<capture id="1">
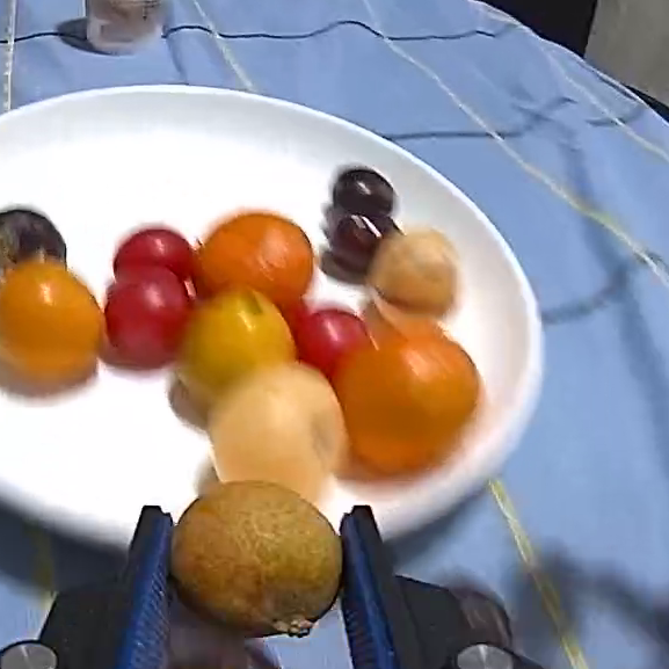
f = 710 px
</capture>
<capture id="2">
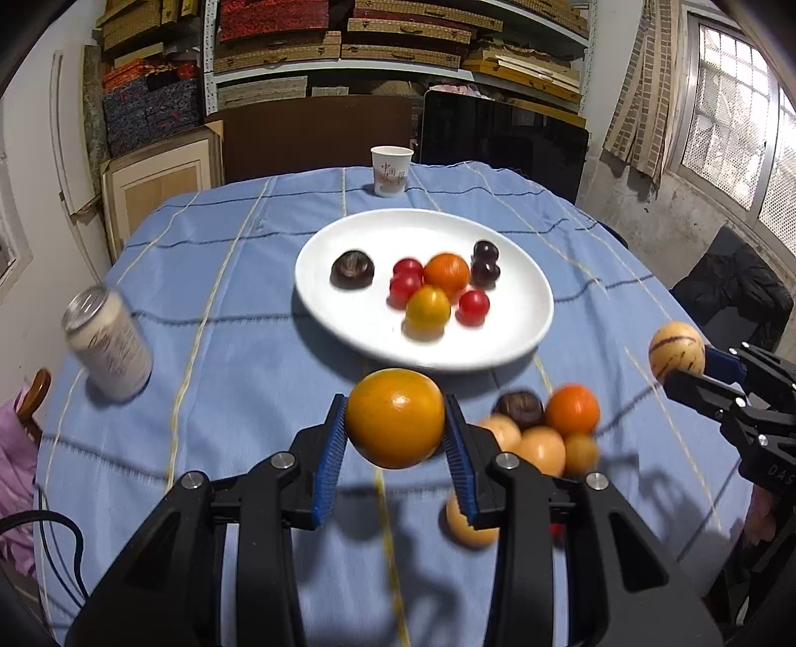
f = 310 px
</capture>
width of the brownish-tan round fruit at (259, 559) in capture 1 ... 2.7 cm.
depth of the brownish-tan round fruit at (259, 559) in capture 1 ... 10.5 cm.
